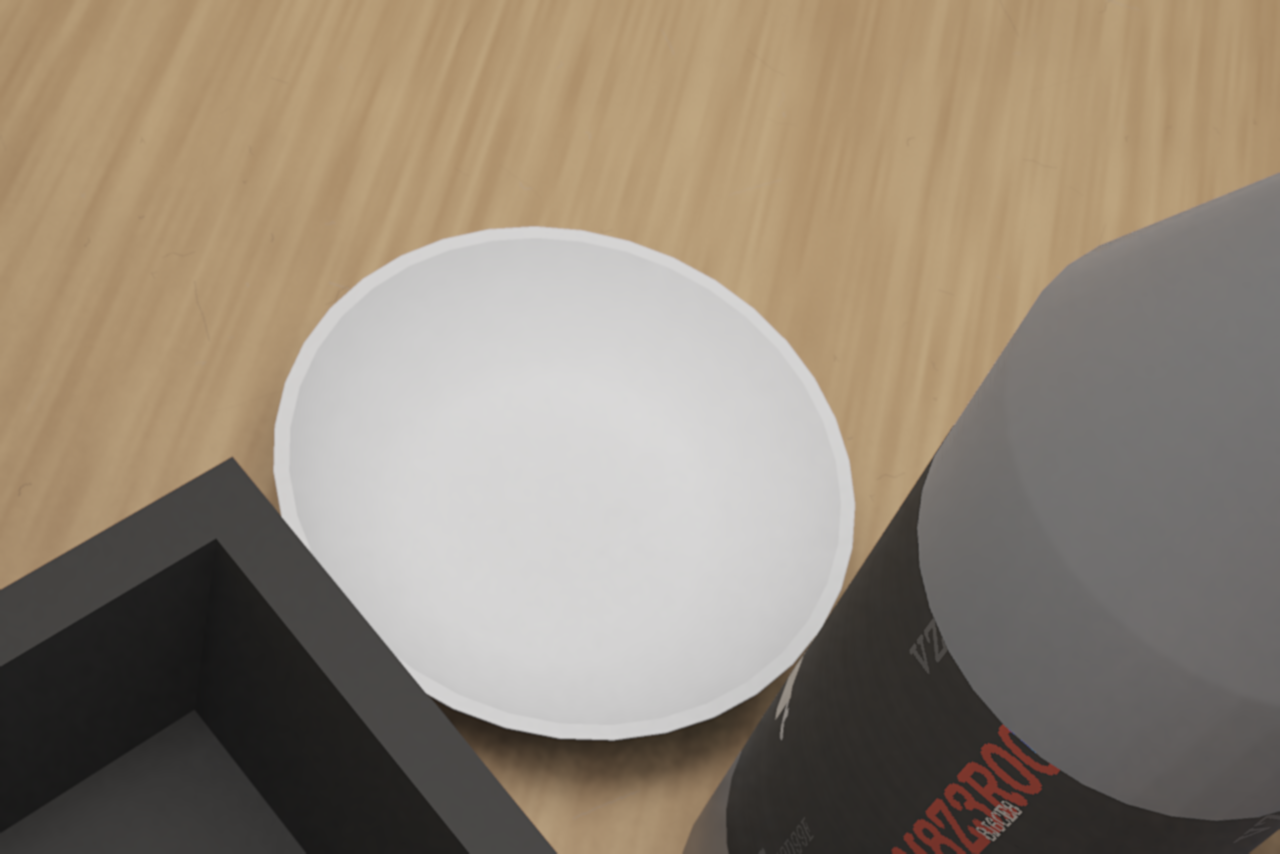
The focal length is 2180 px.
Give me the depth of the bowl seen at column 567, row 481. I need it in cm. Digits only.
48.2
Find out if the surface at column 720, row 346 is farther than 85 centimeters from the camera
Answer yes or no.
no
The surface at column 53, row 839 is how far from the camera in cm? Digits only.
41.6
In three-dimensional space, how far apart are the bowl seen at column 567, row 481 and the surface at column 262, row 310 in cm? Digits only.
8.0
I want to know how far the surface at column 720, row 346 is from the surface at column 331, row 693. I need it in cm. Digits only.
15.3
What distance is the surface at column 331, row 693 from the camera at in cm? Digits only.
37.0
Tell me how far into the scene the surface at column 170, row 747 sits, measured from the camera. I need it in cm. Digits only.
43.0
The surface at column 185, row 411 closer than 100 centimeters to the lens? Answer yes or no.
yes
